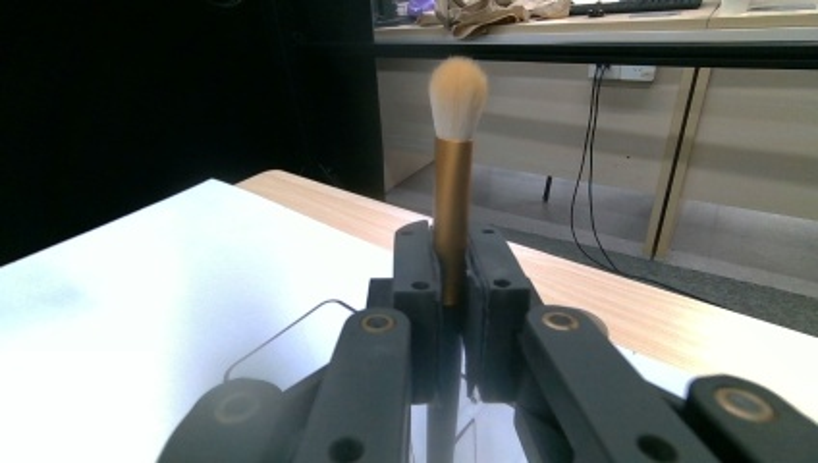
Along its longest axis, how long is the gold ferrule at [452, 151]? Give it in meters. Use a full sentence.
At full length, the gold ferrule at [452, 151] measures close to 0.035 m.
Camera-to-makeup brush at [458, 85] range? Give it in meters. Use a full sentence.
The camera's distance to the makeup brush at [458, 85] comes out to 0.080 m.
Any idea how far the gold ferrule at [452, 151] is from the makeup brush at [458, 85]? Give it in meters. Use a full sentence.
The straight-line distance between the gold ferrule at [452, 151] and the makeup brush at [458, 85] is 0.012 m.
